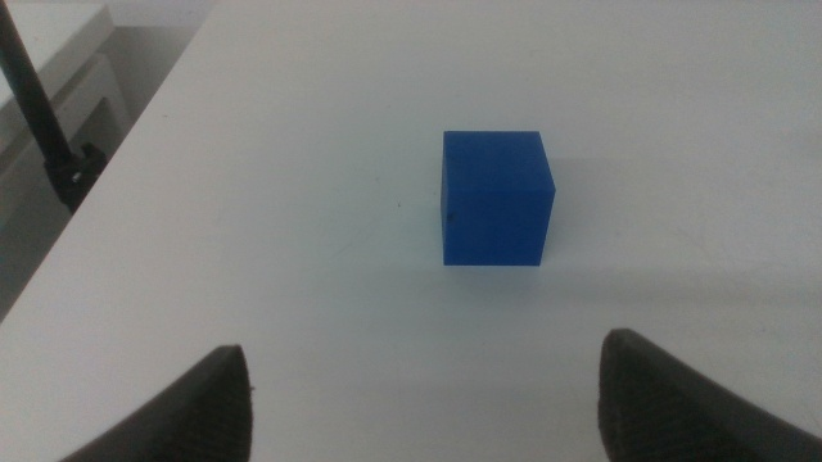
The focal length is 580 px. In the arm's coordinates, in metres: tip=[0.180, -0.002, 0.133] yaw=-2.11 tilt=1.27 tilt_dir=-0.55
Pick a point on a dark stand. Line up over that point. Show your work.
Dark stand: at (46, 128)
Where the gripper would land: below the picture
Error right in the picture ≈ -0.269 m
Error up in the picture ≈ 0.318 m
Picture right, in the arm's axes = (cos(yaw), sin(yaw)) = (cos(-2.11), sin(-2.11)) = (-0.513, -0.858)
Picture up, in the arm's axes = (-sin(yaw), cos(yaw)) = (0.858, -0.513)
Move = error right · picture right + error up · picture up = -0.269 · (-0.513, -0.858) + 0.318 · (0.858, -0.513) = (0.411, 0.068) m
Target = tip + move = (0.180, -0.002) + (0.411, 0.068) = (0.591, 0.066) m
Distance to move = √(0.411² + 0.068²) = 0.417 m
Lined up to begin with (within 0.02 m)? 0.417 ≥ 0.02, so no
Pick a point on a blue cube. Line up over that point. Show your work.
Blue cube: at (496, 196)
Where the gripper would land: below the picture
Error right in the picture ≈ 0.035 m
Error up in the picture ≈ 0.135 m
Picture right, in the arm's axes = (cos(yaw), sin(yaw)) = (cos(-2.11), sin(-2.11)) = (-0.513, -0.858)
Picture up, in the arm's axes = (-sin(yaw), cos(yaw)) = (0.858, -0.513)
Move = error right · picture right + error up · picture up = 0.035 · (-0.513, -0.858) + 0.135 · (0.858, -0.513) = (0.098, -0.099) m
Target = tip + move = (0.180, -0.002) + (0.098, -0.099) = (0.278, -0.101) m
Distance to move = √(0.098² + (-0.099)²) = 0.139 m
Lined up to begin with (within 0.02 m)? 0.139 ≥ 0.02, so no
